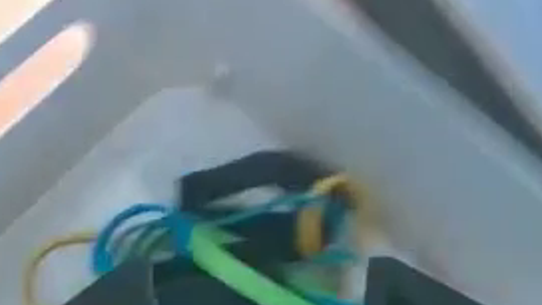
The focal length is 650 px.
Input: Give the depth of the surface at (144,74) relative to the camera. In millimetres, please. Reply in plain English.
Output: The surface at (144,74) lies at roughly 214 mm from the camera.
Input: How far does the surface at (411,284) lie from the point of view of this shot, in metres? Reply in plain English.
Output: The depth of the surface at (411,284) is 0.097 m.
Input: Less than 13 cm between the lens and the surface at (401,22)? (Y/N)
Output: N
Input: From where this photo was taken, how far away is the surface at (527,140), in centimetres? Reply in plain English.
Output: The camera is separated from the surface at (527,140) by 24.3 cm.
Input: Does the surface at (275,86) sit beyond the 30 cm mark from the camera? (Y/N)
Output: N
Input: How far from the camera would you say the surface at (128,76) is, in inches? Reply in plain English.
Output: The camera is separated from the surface at (128,76) by 8.1 in.
